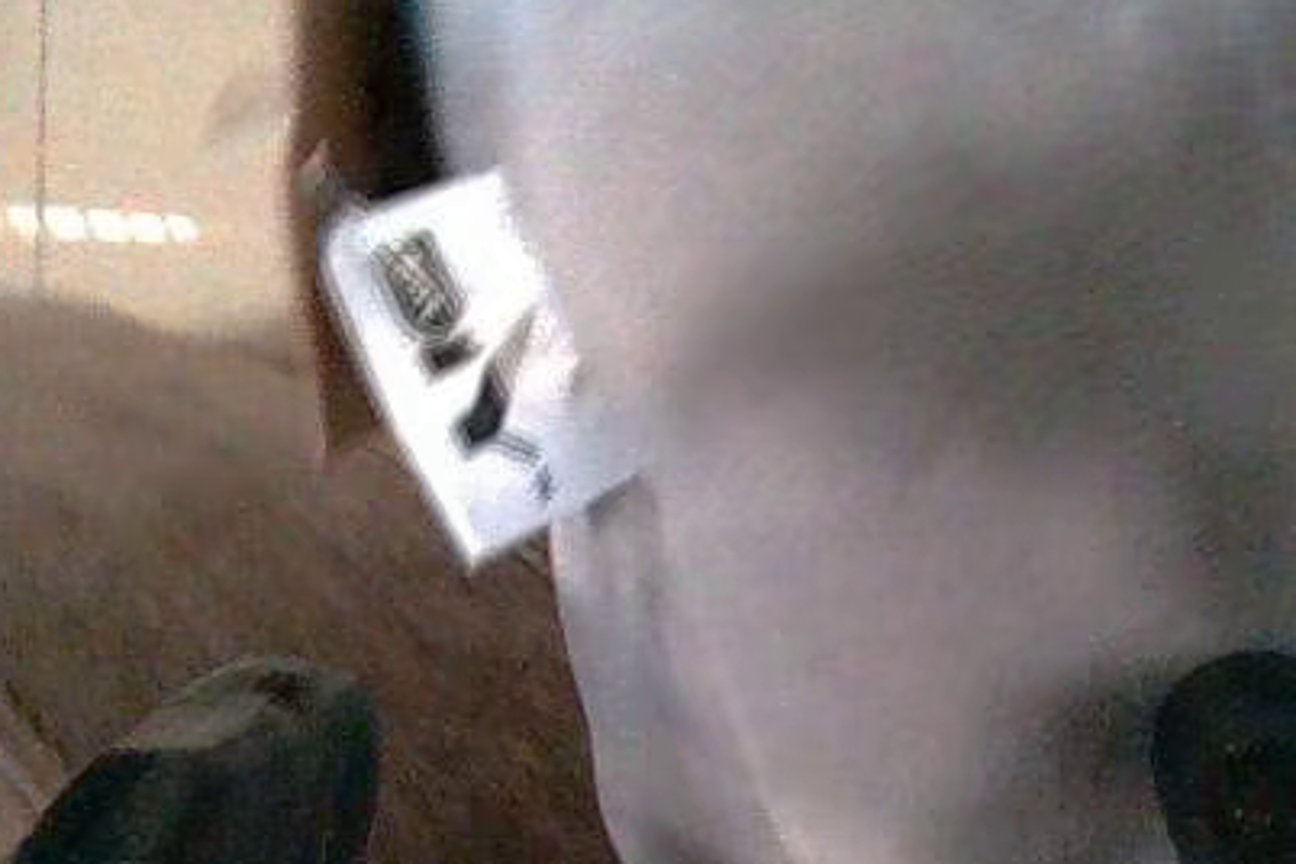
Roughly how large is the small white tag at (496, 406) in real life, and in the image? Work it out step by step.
Actual size ≈ 3.1 cm
Edge pixels: (397, 202), (552, 521)
Size in the image = √((552 - 397)² + (521 - 202)²) = 355 px
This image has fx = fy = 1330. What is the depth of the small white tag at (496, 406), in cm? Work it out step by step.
Distance = focal length × actual size / size in the image = 1330 × 3.1 / 355 = 11.6 cm
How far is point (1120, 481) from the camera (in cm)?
9.8
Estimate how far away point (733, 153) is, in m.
0.097
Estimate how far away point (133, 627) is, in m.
0.229
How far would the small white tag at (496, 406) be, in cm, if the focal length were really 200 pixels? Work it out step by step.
Distance = focal length × actual size / size in the image = 200 × 3.1 / 355 = 1.7 cm
